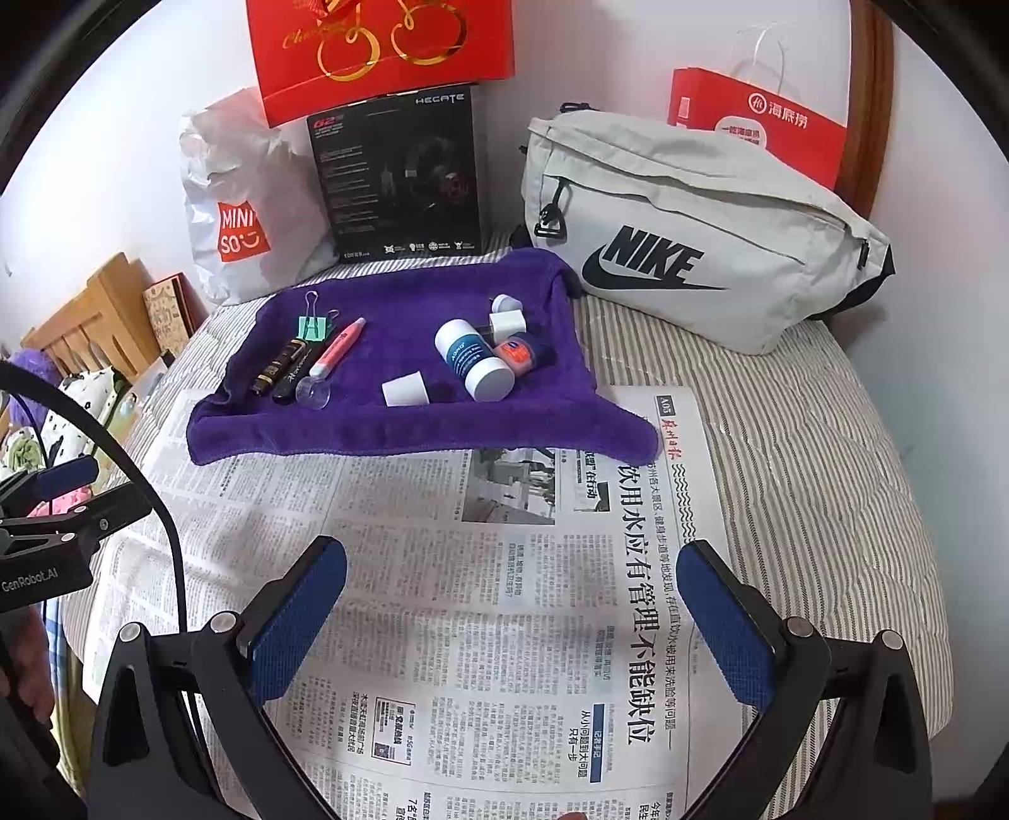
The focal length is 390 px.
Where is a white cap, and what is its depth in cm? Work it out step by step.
Position in the image: (405, 390)
Endpoints: (385, 400), (425, 387)
Size in the image = sqrt((425 - 385)^2 + (400 - 387)^2) = 42 px
Real size: about 3.2 cm
Distance from the camera = focal length * real size / size in the image = 390 * 3.2 / 42 = 29.7 cm
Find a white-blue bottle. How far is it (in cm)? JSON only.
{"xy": [473, 359], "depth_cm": 28.5}
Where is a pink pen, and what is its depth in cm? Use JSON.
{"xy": [337, 354], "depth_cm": 33.9}
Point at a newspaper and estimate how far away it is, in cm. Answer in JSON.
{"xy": [504, 598], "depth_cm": 21.0}
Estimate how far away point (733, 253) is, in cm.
28.2
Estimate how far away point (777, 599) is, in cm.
19.4
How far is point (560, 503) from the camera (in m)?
0.251
